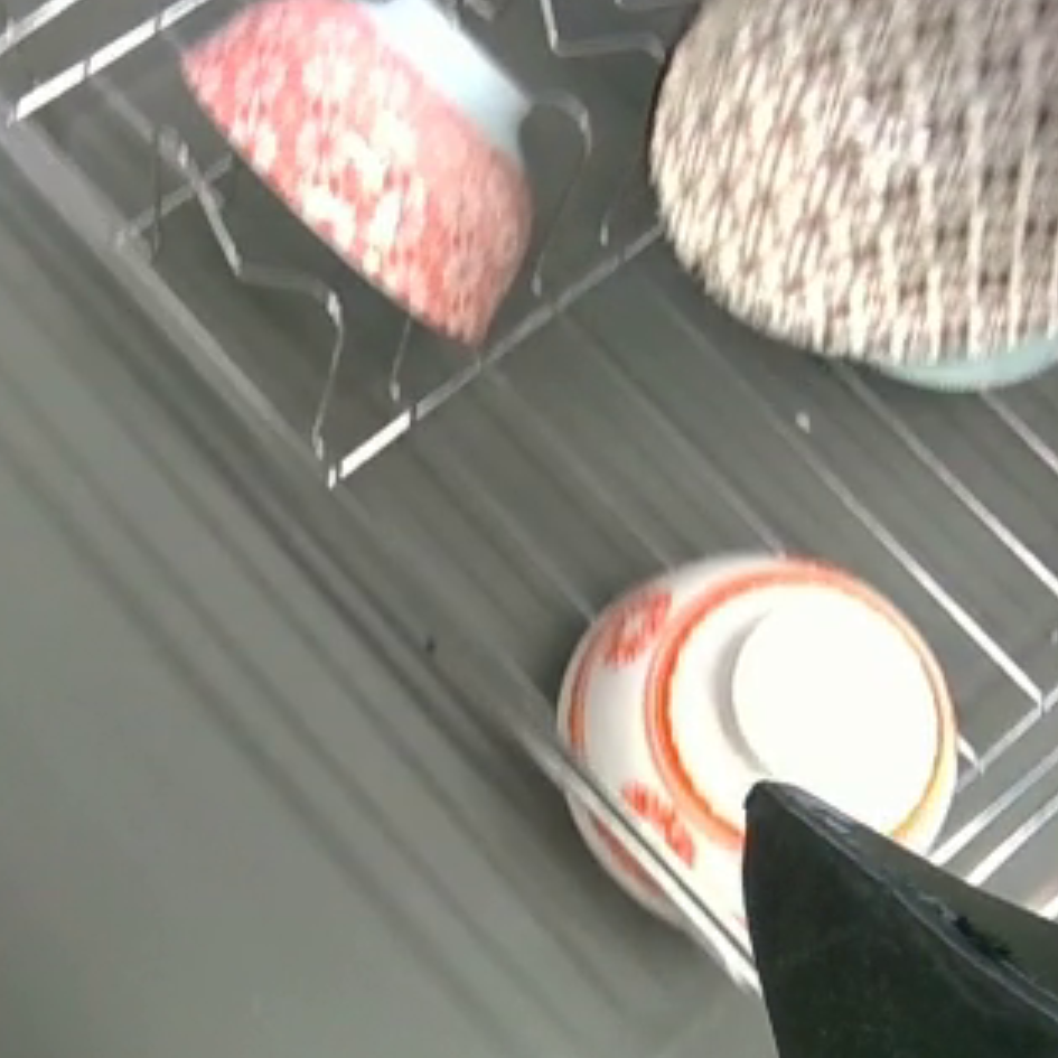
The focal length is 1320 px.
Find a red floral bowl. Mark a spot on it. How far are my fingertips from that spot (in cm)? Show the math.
Where the fingertips would meet: pixel (354, 819), depth ≈ 14.9 cm
Red floral bowl: pixel (364, 146), depth ≈ 33.0 cm
Ahead = object depth − fingertip depth = 33.0 − 14.9 = 18.1 cm
Right of the fingertips ≈ 0.4 cm
Down from the fingertips ≈ -14.6 cm
Straight-line distance = √(ahead² + right² + down²) = √(18.1² + 0.4² + (-14.6)²) = 23.3 cm
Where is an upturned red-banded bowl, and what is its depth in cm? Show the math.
Location: (767, 717)
Opposite edges: (599, 862), (906, 616)
Apparent span = √((906 − 599)² + (862 − 616)²) = 393 px
Real span ≈ 10.7 cm
Distance = focal length × real span / apparent span = 1320 × 10.7 / 393 = 35.9 cm
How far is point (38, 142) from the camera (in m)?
0.468
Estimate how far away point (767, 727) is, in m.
0.330
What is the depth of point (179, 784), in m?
0.411
